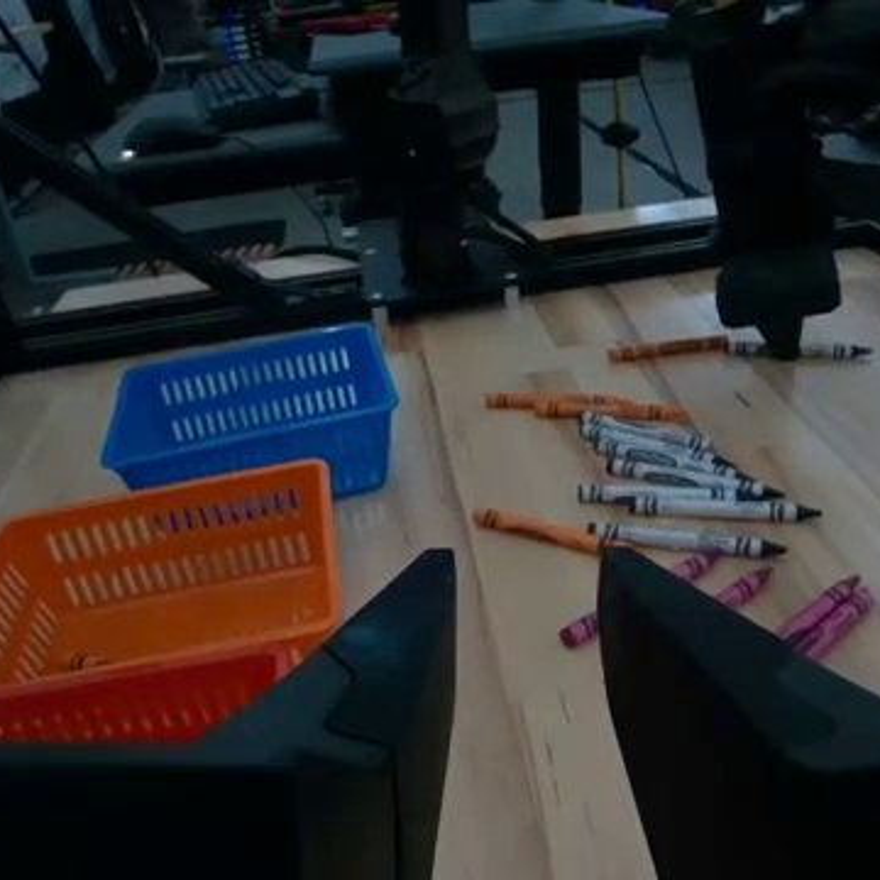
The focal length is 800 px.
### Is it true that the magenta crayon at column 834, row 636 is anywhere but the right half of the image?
no

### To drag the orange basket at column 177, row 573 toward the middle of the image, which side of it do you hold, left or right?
right

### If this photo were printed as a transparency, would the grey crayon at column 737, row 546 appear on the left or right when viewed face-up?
right

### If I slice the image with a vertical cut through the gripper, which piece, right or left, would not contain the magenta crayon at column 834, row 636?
left

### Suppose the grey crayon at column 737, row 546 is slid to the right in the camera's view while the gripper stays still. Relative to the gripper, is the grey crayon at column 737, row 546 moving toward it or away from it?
away from it

